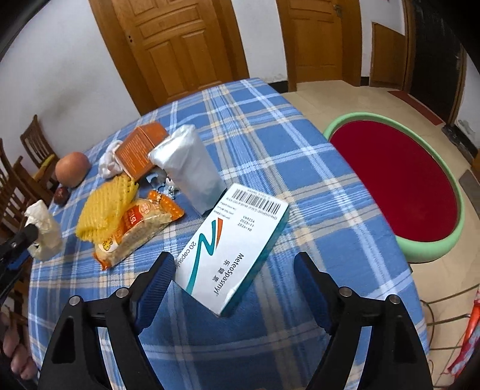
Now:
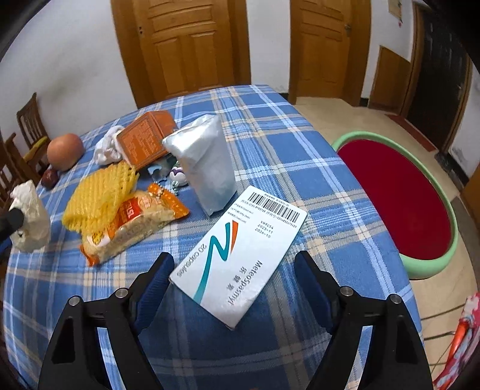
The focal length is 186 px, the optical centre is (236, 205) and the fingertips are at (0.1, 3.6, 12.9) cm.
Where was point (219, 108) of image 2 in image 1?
[211, 109]
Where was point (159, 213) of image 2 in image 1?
[158, 217]
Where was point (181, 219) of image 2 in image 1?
[179, 220]
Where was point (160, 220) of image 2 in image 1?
[159, 223]
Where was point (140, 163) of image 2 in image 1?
[138, 174]
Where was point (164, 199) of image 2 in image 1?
[162, 204]
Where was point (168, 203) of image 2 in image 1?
[166, 207]
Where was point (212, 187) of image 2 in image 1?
[197, 190]
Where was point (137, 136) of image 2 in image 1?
[132, 150]
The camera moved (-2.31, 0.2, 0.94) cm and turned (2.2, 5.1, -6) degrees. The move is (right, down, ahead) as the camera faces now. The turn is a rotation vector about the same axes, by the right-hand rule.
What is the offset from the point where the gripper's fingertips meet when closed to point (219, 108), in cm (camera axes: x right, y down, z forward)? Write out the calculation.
Same point in image 1: (211, 109)
Lens distortion: noticeable, but triangulation still works here
Corrected for the turn = (211, 109) rotated by (-2.2, -5.1, 6) degrees = (204, 114)
Parallax in x = 204 - 219 = -15 px
Pixels from centre = 204 - 236 = -32 px
Depth = (focal length · move right - pixels from centre · move ahead) / parallax = (186 · (-2.31) - (-32) · 0.94) / (-15) = (-429.66 - (-30.08)) / (-15) = -399.58 / (-15) = 26.6 cm
Right of the camera ≈ -2.6 cm
Down from the camera ≈ -15.3 cm
Offset = (right, down, depth) - fingertips = (-2.6, -15.3, 26.6) - (0.1, 3.6, 12.9) = (-2.7, -18.9, 13.7) cm
If I closed now, would that point be between the fingertips? no
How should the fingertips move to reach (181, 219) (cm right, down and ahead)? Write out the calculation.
Same point in image 1: (179, 220)
Lens distortion: small
Corrected for the turn = (179, 220) rotated by (-2.2, -5.1, 6) degrees = (158, 221)
Parallax in x = 158 - 181 = -23 px
Pixels from centre = 158 - 236 = -78 px
Depth = (focal length · move right - pixels from centre · move ahead) / parallax = (186 · (-2.31) - (-78) · 0.94) / (-23) = (-429.66 - (-73.32)) / (-23) = -356.34 / (-23) = 15.5 cm
Right of the camera = (x - centre x) · depth / focal length = (181 - 236) · 15.5 / 186 = -4.6 cm
Down from the camera = (y - centre y) · depth / focal length = (219 - 205) · 15.5 / 186 = 1.2 cm
Offset = (right, down, depth) - fingertips = (-4.6, 1.2, 15.5) - (0.1, 3.6, 12.9) = (-4.7, -2.4, 2.6) cm
If I closed now, would that point be between the fingertips? no
